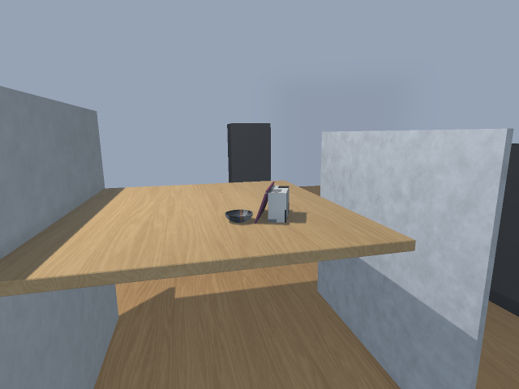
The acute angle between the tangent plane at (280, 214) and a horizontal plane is 90°.
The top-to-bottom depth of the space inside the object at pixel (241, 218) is 0.023 m.
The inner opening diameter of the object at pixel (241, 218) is 0.081 m.
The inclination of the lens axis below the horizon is 11°.
